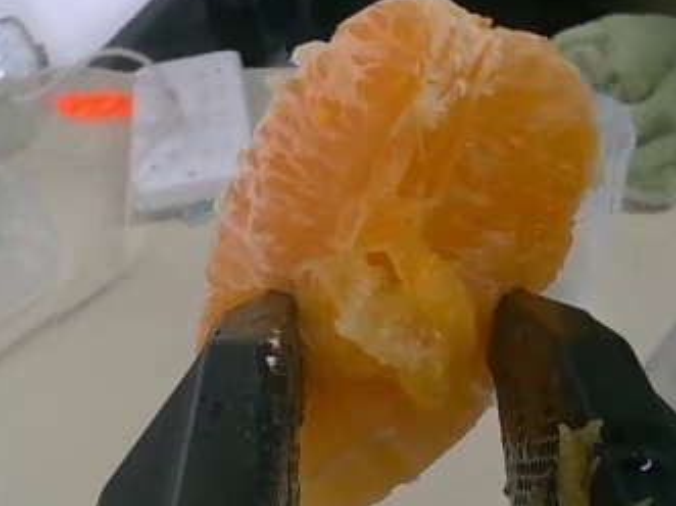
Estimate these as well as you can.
Prompt: Along the viewing direction, how far away is pixel x=495, y=321? Measure in inches. Reply in plain English.
Response: I'd estimate 3.9 inches.

Prompt: Identify the one closer to the camera: pixel x=94, y=170 or pixel x=566, y=323. Reply in plain English.
Response: That's pixel x=566, y=323.

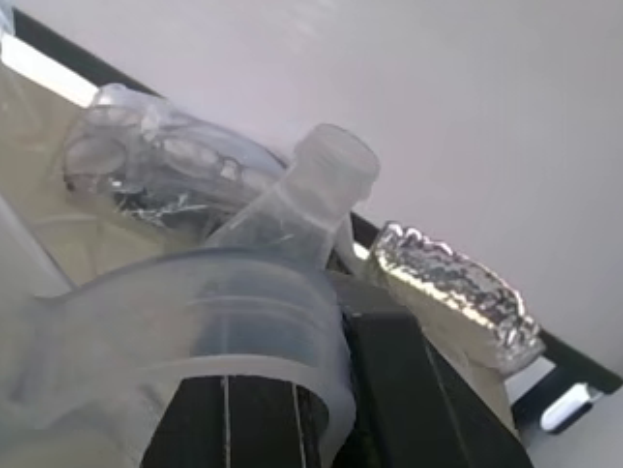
Prompt: Along the viewing direction, how far away is pixel x=215, y=171? Measure in inches. Reply in plain English.
Response: I'd estimate 21.4 inches.

Prompt: Identify the one closer to the camera: pixel x=612, y=424 or pixel x=78, y=180. Reply in plain English.
Response: That's pixel x=78, y=180.

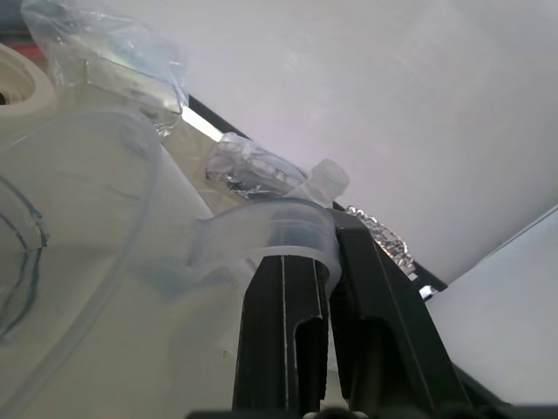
Prompt: Along the viewing direction, how far away is pixel x=309, y=281? Measure in inches. Reply in plain English.
Response: I'd estimate 2.5 inches.

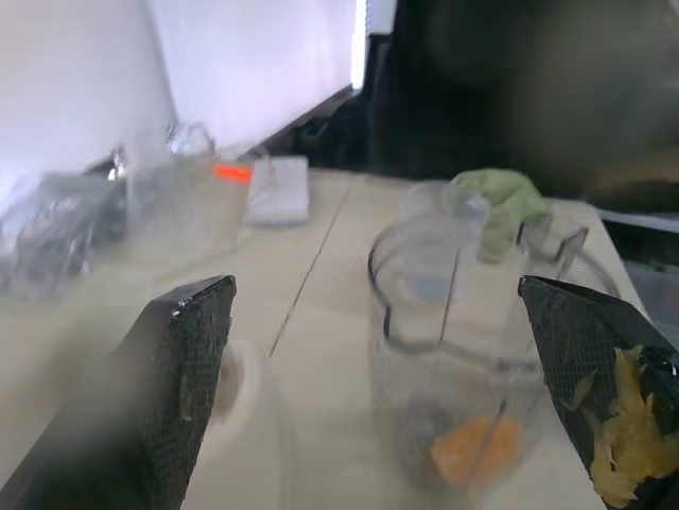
Prompt: Along the viewing direction, how far away is pixel x=69, y=228? Measure in inches. Reply in plain English.
Response: I'd estimate 19.7 inches.

